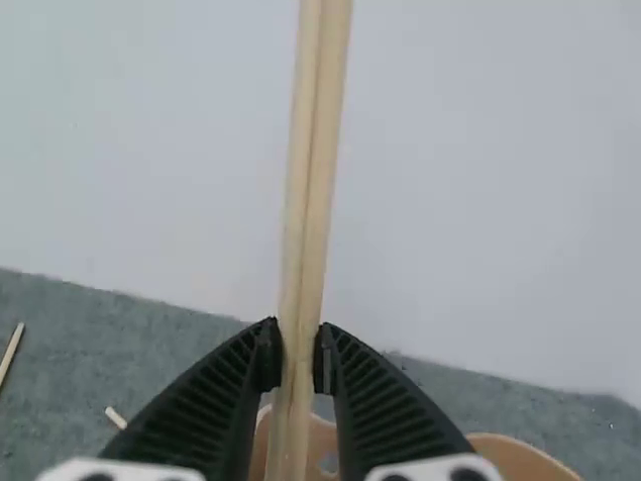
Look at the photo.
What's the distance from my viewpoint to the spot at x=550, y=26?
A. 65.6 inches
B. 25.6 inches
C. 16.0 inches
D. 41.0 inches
C
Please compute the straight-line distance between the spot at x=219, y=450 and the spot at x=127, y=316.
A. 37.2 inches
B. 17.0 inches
B
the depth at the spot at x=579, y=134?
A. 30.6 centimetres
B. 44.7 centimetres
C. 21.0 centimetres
B
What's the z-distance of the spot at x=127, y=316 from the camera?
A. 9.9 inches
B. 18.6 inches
B
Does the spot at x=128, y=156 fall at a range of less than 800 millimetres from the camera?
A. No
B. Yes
B
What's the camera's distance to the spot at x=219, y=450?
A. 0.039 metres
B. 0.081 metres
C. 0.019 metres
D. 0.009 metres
B
